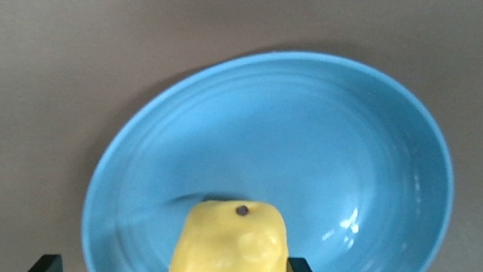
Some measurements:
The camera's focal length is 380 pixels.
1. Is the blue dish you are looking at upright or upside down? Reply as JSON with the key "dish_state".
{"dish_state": "upright"}
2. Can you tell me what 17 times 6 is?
17 times 6 is 102.
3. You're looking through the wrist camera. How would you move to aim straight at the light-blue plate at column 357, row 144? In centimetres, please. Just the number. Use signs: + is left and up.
-9.7, 4.4
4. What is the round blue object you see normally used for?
It is a dish, normally used for holding or serving food.
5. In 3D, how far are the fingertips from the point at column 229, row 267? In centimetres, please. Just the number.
2.6
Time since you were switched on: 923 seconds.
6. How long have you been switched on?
923 seconds
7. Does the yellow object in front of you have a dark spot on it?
Yes, the yellow object has a small dark spot on it.
